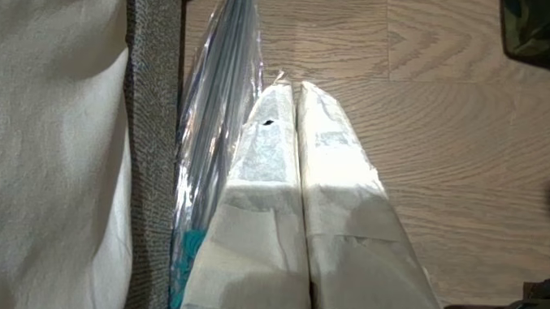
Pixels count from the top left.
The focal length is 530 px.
Please estimate how far the surface at <465, 109> lies from the surface at <221, 126>. [cm] Write numbers in words.
=> Thirty-one centimetres
Quick sanity check: the surface at <456, 83> more than 200 centimetres out from the camera? True or false?
=> False
Check whether the distance from the camera to the surface at <503, 124> exceeds 50 centimetres. True or false?
=> True
In this image, is the surface at <465, 109> over 200 centimetres away from the camera? True or false?
=> False
Find the depth of the surface at <221, 126>. [cm] Write numbers in words.
=> Sixty-three centimetres
